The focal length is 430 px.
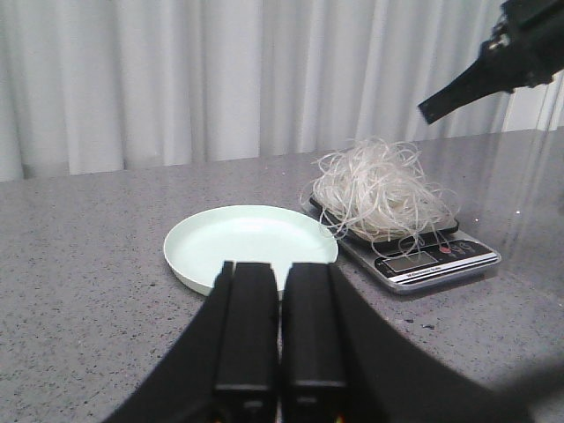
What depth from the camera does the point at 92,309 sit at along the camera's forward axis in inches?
15.04

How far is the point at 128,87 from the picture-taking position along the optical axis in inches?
27.51

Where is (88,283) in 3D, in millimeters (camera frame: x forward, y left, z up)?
(417, 186, -88)

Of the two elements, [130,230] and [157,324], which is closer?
[157,324]

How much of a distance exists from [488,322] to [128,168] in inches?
23.26

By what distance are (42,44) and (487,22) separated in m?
0.87

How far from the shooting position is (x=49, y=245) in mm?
480

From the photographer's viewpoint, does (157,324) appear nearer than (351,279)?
Yes

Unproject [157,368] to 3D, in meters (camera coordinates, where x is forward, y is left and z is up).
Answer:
(0.072, 0.021, -0.029)

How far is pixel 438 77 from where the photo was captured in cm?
96.0

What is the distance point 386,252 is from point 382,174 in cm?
8.3

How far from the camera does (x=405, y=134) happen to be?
976 millimetres

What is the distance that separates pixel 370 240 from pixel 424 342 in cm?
11.7

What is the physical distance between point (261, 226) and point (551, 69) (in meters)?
0.33

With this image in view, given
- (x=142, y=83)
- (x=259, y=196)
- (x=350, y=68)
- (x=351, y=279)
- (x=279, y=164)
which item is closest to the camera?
(x=351, y=279)

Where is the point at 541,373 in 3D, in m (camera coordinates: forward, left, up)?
(0.329, -0.196, -0.137)

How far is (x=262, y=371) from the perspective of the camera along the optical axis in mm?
75

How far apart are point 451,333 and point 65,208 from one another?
480 mm

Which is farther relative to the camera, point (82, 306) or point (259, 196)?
point (259, 196)

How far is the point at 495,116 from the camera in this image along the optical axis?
3.577ft

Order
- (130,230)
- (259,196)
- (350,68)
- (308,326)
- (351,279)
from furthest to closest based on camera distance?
1. (350,68)
2. (259,196)
3. (130,230)
4. (351,279)
5. (308,326)

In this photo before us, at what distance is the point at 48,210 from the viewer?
1.832 ft

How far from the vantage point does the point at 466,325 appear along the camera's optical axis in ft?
1.27
